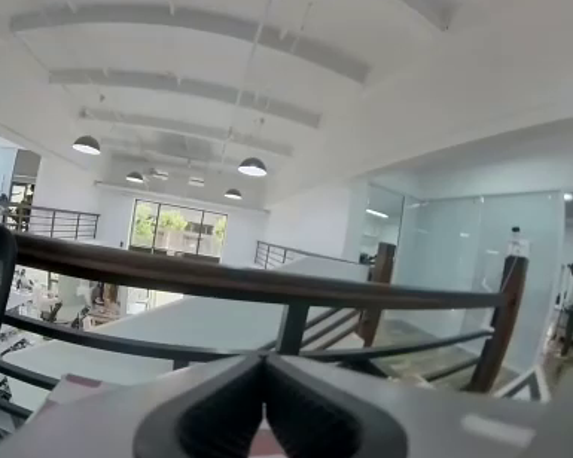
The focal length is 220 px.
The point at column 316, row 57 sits 2.79m from the camera.
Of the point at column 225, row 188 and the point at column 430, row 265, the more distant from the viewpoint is the point at column 225, row 188.
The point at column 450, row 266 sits 3.38m from the camera.
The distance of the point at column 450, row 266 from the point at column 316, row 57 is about 3.82m.
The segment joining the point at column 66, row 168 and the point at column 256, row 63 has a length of 4.87m.
